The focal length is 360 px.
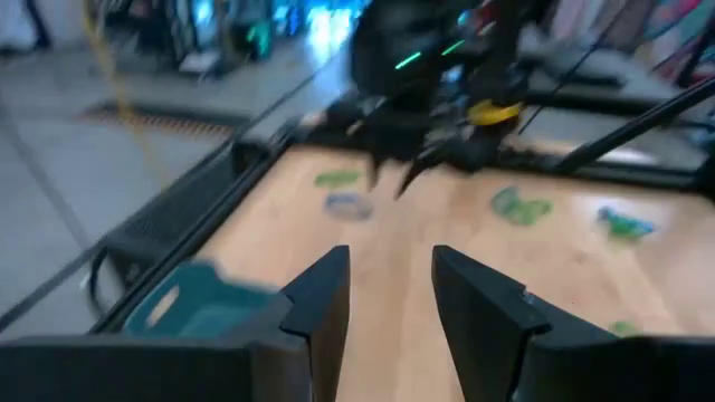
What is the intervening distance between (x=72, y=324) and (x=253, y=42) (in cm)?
407.7

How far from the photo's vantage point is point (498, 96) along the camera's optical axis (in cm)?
48.4

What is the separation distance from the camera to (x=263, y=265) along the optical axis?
0.422 metres

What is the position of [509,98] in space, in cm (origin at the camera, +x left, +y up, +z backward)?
(-20.4, 14.4, -49.1)

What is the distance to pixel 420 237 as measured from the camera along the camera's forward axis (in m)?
0.477

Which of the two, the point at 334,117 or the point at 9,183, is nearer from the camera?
the point at 334,117

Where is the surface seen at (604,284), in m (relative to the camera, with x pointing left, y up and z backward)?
(-0.284, -0.092, -0.416)

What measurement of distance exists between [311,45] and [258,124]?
271.9 centimetres

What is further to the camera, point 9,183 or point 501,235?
point 9,183

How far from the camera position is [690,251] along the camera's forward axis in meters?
0.471

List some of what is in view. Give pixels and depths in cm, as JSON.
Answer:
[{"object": "dark teal basket", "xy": [196, 307], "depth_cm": 34.5}]

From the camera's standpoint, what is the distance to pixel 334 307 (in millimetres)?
75

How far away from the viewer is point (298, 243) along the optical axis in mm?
456

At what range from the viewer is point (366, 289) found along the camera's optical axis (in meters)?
0.396

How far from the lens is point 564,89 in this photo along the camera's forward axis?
87.2 cm

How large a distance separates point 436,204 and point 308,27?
5258mm

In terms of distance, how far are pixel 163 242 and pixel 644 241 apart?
2.964 feet

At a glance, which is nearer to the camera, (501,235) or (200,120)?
(501,235)
